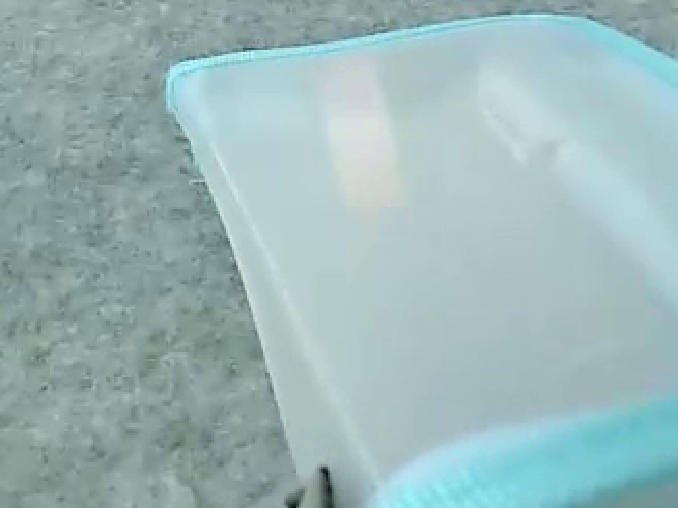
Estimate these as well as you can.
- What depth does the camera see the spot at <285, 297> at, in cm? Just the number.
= 19.1
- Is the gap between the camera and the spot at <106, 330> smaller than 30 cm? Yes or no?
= yes
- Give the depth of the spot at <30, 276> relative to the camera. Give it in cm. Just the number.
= 23.8
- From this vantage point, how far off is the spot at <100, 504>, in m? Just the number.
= 0.202
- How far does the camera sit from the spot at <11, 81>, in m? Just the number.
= 0.277
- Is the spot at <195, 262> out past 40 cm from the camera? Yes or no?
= no
